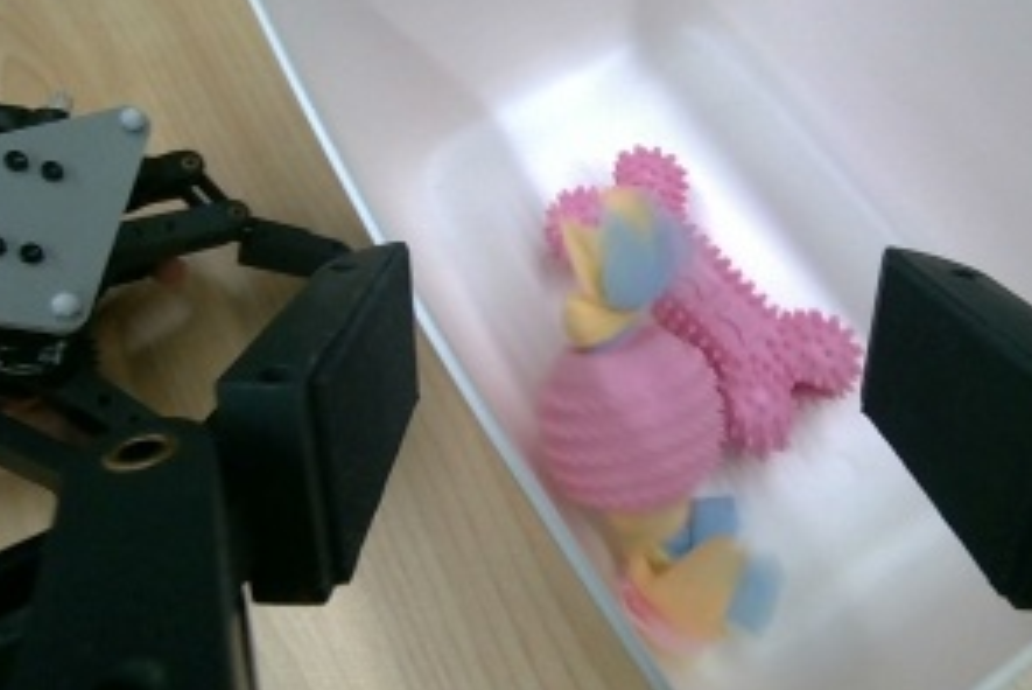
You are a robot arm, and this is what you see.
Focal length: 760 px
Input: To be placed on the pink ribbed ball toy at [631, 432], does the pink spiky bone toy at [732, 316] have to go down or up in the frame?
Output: Down.
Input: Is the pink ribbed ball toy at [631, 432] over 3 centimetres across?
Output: Yes.
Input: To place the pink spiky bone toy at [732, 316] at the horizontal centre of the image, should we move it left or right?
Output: Left.
